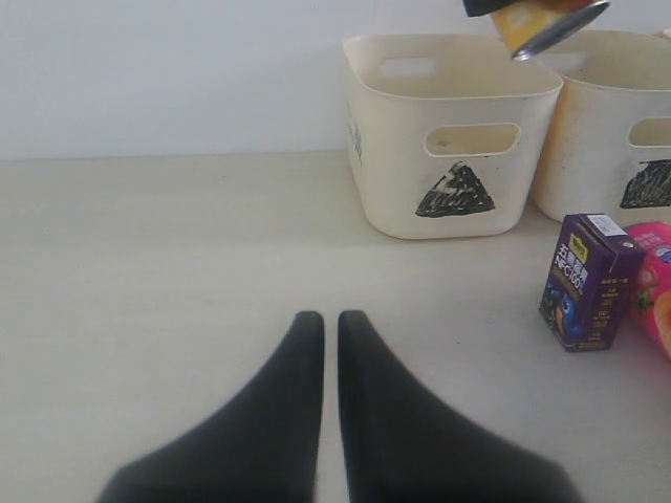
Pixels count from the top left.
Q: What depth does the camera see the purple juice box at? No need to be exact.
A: about 34 centimetres
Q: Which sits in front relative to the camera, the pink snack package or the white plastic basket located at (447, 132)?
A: the pink snack package
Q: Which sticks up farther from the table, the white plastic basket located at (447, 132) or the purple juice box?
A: the white plastic basket
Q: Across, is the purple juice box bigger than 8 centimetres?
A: no
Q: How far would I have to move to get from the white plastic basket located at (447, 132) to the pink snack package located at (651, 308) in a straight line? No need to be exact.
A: about 23 centimetres
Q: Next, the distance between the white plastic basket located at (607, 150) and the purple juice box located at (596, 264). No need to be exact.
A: about 17 centimetres
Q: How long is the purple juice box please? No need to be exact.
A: about 10 centimetres
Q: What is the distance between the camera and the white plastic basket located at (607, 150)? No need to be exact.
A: about 46 centimetres
